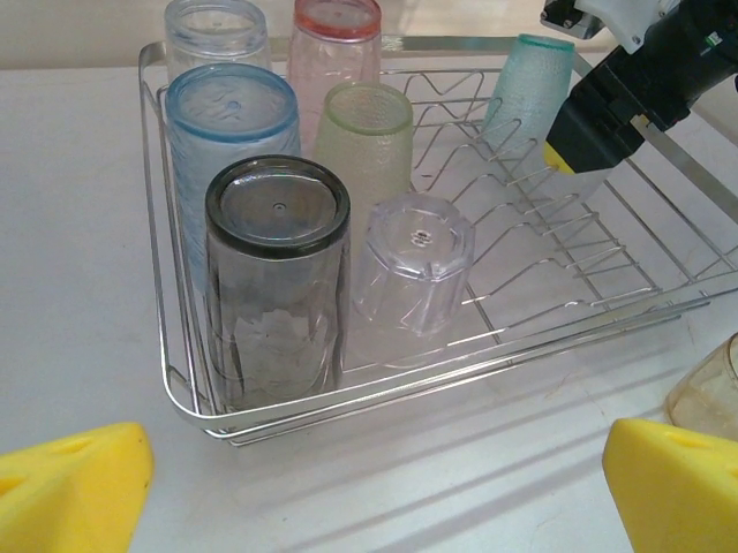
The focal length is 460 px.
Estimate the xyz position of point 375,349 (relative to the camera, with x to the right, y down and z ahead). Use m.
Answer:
(0.004, 0.048, 0.294)

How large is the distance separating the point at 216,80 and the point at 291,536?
25.5cm

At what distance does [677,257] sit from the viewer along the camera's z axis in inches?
17.86

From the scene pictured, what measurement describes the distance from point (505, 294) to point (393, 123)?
18.6 cm

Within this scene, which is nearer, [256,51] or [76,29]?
[256,51]

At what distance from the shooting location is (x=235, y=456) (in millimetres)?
278

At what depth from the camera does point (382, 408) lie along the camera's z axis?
0.311 m

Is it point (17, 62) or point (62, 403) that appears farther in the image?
point (17, 62)

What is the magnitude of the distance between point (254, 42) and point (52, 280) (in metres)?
0.227

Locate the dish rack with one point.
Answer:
(461,369)

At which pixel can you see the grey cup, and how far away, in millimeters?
[277,300], 190 millimeters

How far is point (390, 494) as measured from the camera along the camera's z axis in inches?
10.95

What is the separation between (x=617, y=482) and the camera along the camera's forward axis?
0.090 metres

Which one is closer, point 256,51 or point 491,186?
point 256,51

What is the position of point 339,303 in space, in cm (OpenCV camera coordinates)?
(-1.5, 1.3, 22.0)

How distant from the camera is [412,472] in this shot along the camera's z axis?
0.288m

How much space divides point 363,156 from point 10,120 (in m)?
0.378

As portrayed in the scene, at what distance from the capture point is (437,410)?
316 mm

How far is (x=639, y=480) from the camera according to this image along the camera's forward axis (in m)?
0.082
